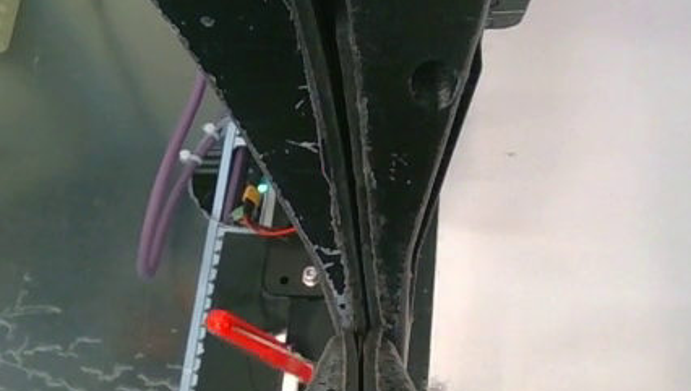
- What's farther from the viewpoint: the spot at pixel x=652, y=276 or the spot at pixel x=553, y=28? Answer in JSON.
- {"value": "spot at pixel x=553, y=28"}
- Check whether the spot at pixel x=294, y=195 lies at a greater depth than the spot at pixel x=55, y=206. Answer in JSON.
- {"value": false}
- Estimate the distance from the camera to the spot at pixel x=492, y=78. Use cm. Answer in JSON.
- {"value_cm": 54.0}
- need distance the spot at pixel x=652, y=276 to the spot at pixel x=537, y=161
Use cm. Answer in JSON.
- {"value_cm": 11.3}
- What's the camera's distance to the spot at pixel x=537, y=161, in cm? Answer in JSON.
- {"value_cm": 50.2}
- Depth to the spot at pixel x=138, y=161, please. Use cm. Answer in JSON.
- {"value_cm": 55.0}
